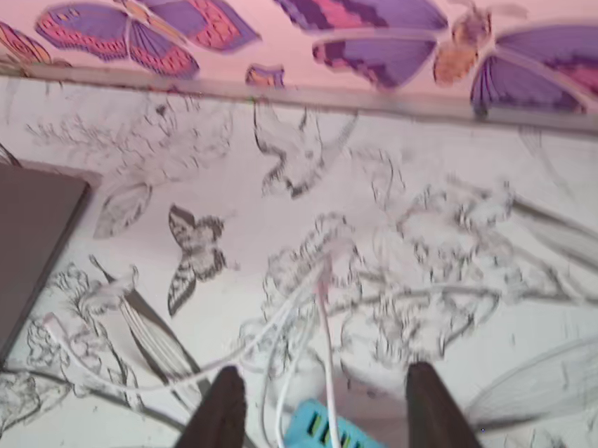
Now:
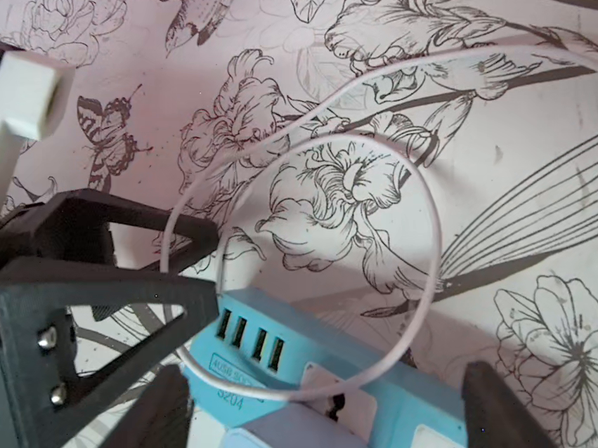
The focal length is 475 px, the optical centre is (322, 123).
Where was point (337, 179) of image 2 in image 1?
[397, 331]
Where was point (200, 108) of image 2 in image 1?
[288, 247]
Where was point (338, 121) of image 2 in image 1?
[401, 288]
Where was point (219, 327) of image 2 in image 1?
[308, 425]
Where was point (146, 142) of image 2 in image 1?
[234, 260]
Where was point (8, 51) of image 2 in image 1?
moved
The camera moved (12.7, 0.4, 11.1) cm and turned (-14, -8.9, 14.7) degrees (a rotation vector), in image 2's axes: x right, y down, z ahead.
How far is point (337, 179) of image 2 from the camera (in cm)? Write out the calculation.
In image 1: (397, 331)
Lens distortion: small, but non-square pixels can throw off triangulation
Depth by eye: about 24.9 cm
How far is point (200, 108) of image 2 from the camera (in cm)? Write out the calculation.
In image 1: (288, 247)
Lens distortion: small, but non-square pixels can throw off triangulation
Depth by eye: about 30.6 cm
